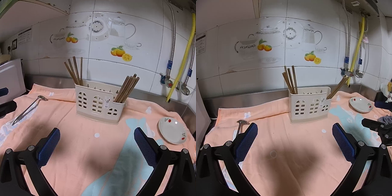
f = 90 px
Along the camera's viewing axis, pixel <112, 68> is 41.5 centimeters out.
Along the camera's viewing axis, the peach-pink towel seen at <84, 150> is 25.6 centimeters out.
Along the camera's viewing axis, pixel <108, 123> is 37.5 centimeters out.
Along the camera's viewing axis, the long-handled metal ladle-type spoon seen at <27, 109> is 35.1 centimeters out.
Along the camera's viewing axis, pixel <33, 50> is 42.7 centimeters out.
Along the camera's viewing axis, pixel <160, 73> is 36.5 centimeters out.
